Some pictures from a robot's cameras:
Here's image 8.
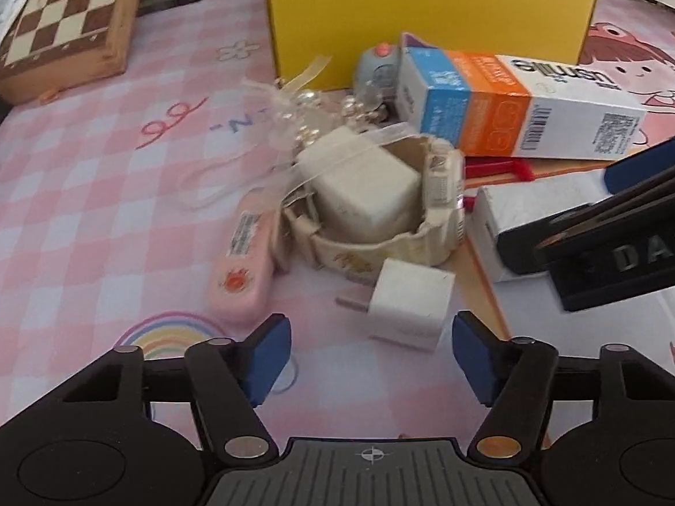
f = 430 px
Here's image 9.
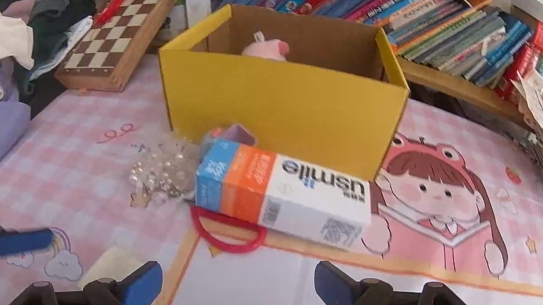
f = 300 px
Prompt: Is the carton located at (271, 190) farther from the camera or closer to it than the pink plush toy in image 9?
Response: closer

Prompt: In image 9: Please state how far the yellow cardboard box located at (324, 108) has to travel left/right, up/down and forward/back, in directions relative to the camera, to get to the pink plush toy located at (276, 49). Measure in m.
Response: 0.027 left / 0.116 up / 0.106 forward

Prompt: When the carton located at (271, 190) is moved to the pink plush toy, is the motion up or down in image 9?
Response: up

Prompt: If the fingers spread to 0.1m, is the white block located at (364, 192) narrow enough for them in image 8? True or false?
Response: True.

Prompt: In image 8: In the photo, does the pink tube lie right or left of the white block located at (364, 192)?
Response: left

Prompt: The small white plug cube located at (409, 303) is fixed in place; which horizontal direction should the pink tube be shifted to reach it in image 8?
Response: right

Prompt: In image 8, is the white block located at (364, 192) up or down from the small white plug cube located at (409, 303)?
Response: up

